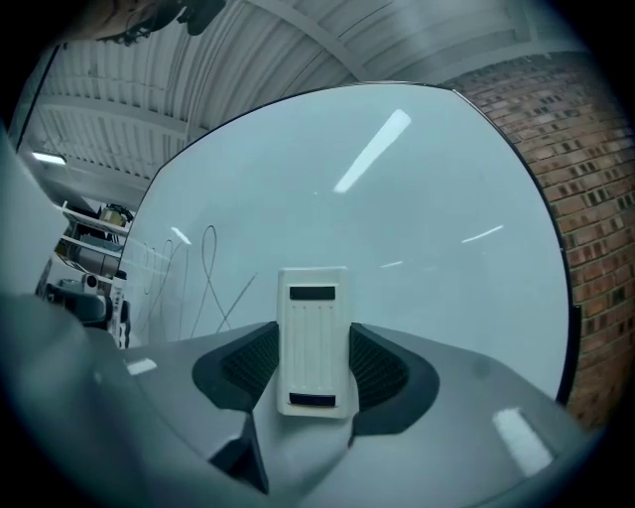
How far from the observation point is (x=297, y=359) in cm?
8.6

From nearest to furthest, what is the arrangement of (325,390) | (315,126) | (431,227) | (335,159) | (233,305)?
1. (325,390)
2. (431,227)
3. (233,305)
4. (335,159)
5. (315,126)

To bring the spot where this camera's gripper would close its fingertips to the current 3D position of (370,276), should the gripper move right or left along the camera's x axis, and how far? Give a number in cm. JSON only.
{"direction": "right", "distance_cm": 5.2}

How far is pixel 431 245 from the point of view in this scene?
0.12m

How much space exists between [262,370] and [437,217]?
0.19m

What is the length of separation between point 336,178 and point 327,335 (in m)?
0.16

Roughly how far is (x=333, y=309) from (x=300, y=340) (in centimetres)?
3.1

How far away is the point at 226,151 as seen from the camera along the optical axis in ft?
0.90

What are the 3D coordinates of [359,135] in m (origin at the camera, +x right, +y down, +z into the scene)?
(0.063, -0.175, 0.188)

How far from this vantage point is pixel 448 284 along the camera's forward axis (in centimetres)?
10.6

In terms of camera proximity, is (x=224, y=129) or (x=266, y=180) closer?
(x=266, y=180)

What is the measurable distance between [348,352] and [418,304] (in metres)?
0.07

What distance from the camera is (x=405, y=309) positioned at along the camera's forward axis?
11.0cm

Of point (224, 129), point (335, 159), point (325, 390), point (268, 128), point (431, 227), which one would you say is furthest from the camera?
point (224, 129)

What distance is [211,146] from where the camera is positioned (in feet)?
1.06

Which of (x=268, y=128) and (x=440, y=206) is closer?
(x=440, y=206)

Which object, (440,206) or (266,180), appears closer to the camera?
(440,206)

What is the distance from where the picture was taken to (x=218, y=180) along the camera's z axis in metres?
0.23

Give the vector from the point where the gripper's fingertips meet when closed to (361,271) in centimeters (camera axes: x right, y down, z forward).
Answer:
(4.5, -3.6, 2.1)

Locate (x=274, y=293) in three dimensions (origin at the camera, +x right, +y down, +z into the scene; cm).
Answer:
(-4.2, 4.0, 13.9)

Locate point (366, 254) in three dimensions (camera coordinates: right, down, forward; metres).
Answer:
(0.044, 0.002, 0.131)

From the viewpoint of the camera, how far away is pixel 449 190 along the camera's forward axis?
0.428ft

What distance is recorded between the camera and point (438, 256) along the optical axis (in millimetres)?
115

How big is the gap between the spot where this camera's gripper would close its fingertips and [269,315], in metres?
0.05

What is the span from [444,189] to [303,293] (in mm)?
186

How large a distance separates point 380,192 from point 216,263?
21.0 centimetres

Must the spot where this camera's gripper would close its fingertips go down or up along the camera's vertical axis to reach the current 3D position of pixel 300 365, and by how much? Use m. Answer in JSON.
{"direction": "down", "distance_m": 0.022}
